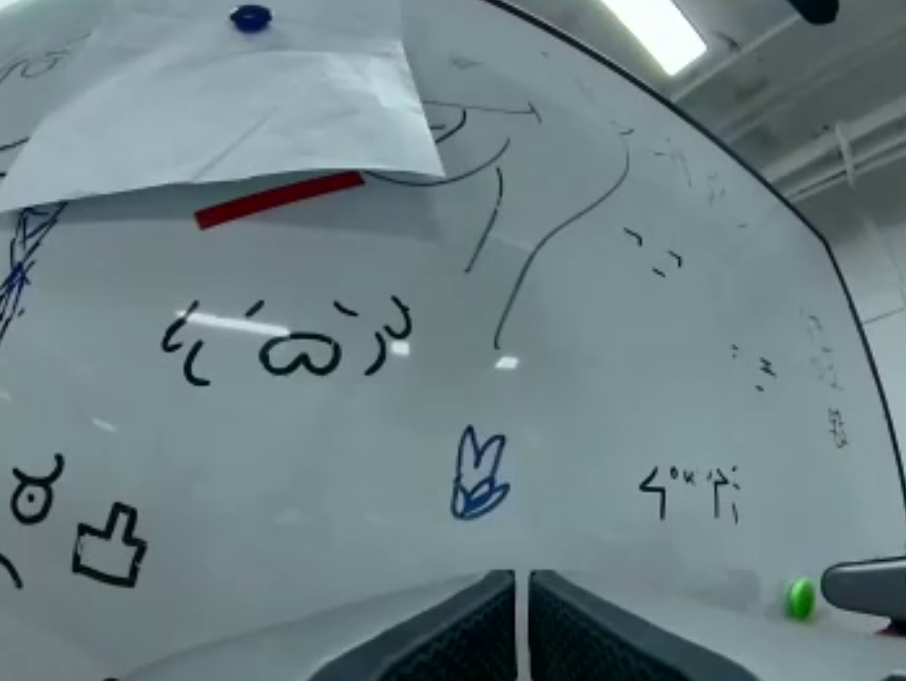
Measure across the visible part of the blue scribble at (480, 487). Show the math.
Physical span ~ 3.1 cm
Edge pixels: (477, 518), (486, 441)
Span in pixels = sqrt((486 - 477)**2 + (518 - 441)**2) = 78 px
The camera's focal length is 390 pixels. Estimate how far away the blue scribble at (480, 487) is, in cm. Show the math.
Distance = focal length * physical span / span in pixels = 390 * 3.1 / 78 = 15.5 cm
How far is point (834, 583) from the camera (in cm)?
17.2
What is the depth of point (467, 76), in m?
0.254
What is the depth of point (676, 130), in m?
0.418
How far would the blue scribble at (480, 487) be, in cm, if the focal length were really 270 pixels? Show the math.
Distance = focal length * physical span / span in pixels = 270 * 3.1 / 78 = 10.7 cm
